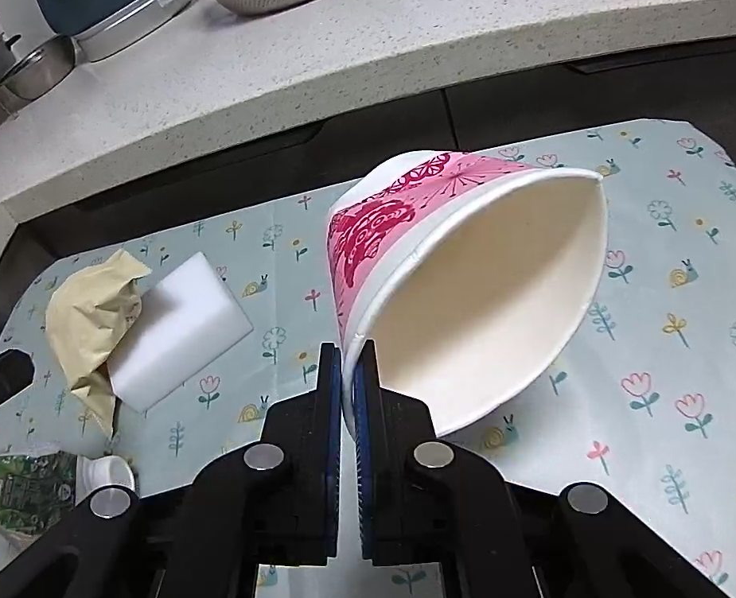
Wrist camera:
Who's farther from the camera here, the spot at column 633, row 204 or the spot at column 135, row 506? Reply in plain English.
Comparing the spot at column 135, row 506 and the spot at column 633, row 204, the more distant object is the spot at column 633, row 204.
So how far away from us is the spot at column 437, row 222 in this picture? Roughly is fine. Reply in plain English.
The image puts the spot at column 437, row 222 at a depth of 115 millimetres.
In terms of depth, which comes first from the camera: the spot at column 130, row 227 or the spot at column 697, row 36? Reply in plain English.
Of the spot at column 130, row 227 and the spot at column 697, row 36, nearest the camera position is the spot at column 697, row 36.
How far is the spot at column 455, row 0 from me, looking through this camera? Roughly is fine. Reply in plain English.
The distance from the camera to the spot at column 455, row 0 is 377 millimetres.
camera to the spot at column 702, row 193 distance pls
Roughly is fine. Reply in plain English.
From the lens, the spot at column 702, row 193 is about 260 millimetres away.
